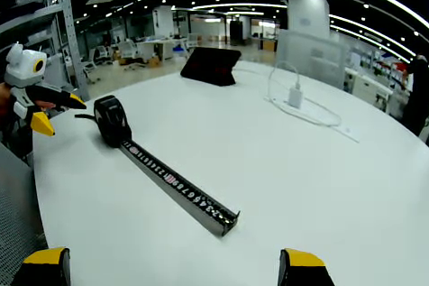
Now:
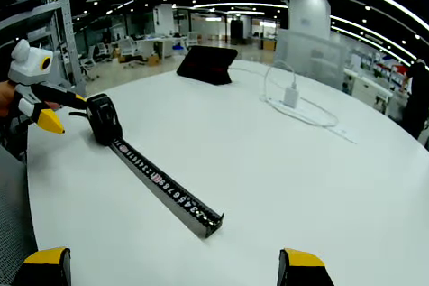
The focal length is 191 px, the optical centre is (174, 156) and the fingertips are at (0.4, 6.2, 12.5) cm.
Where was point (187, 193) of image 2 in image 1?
[201, 193]
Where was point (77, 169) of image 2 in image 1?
[85, 170]
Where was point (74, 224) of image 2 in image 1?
[80, 225]
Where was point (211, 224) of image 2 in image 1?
[227, 222]
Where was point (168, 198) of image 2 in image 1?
[183, 198]
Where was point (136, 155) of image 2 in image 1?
[147, 156]
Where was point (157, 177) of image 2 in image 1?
[170, 177]
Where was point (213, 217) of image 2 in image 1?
[229, 215]
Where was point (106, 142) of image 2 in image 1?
[116, 143]
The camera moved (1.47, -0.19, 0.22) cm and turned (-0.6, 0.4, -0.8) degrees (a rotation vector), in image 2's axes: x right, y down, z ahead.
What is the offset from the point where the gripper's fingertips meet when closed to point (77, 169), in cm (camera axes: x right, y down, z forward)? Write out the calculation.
Same point in image 1: (85, 170)
Lens distortion: too large to triangulate
Estimated depth ≈ 28.4 cm
Right of the camera ≈ -15.9 cm
Down from the camera ≈ 2.0 cm
Offset = (right, down, depth) − fingertips = (-15.9, 2.0, 28.4) − (0.4, 6.2, 12.5) = (-16.3, -4.2, 15.9) cm
Between the fingers? no
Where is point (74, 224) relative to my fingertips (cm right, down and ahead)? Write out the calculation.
Same point in image 1: (80, 225)
Lens distortion: too large to triangulate
Estimated depth ≈ 20.0 cm
Right of the camera ≈ -12.3 cm
Down from the camera ≈ 8.2 cm
Offset = (right, down, depth) − fingertips = (-12.3, 8.2, 20.0) − (0.4, 6.2, 12.5) = (-12.7, 2.0, 7.5) cm
Between the fingers? no
